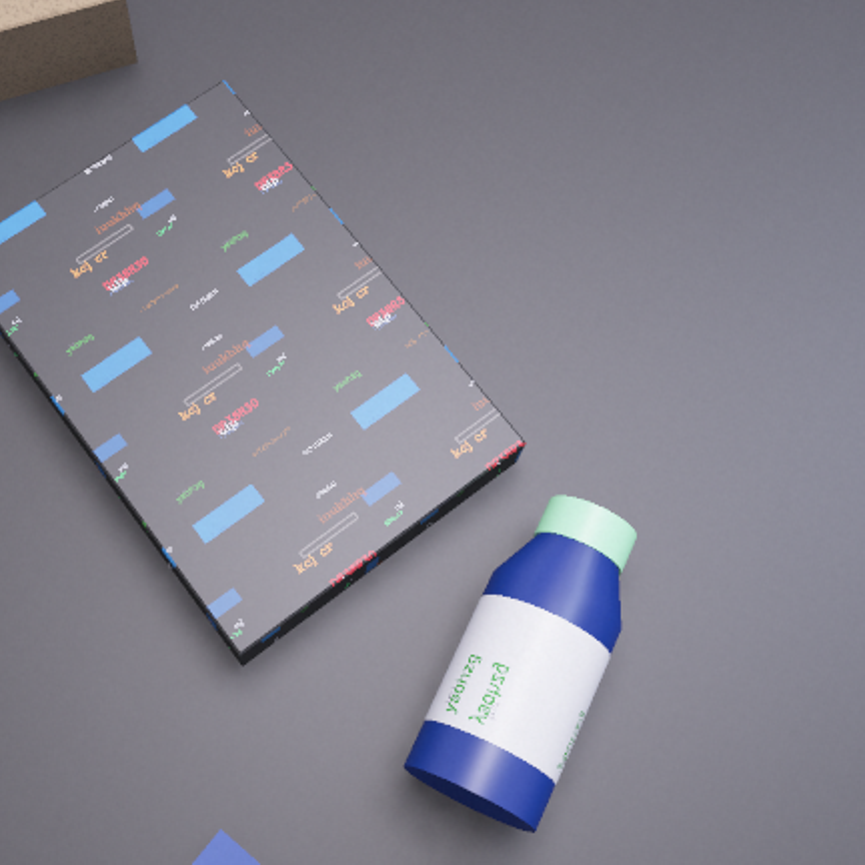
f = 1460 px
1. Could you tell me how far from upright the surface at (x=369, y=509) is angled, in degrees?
90°
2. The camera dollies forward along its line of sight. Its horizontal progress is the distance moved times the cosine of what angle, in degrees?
72°
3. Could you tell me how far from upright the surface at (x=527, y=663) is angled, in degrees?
85°
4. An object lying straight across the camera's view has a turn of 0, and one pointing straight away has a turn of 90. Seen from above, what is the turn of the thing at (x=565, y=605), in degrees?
65°
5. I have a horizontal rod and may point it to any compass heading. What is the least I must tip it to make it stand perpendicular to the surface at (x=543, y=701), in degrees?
71°
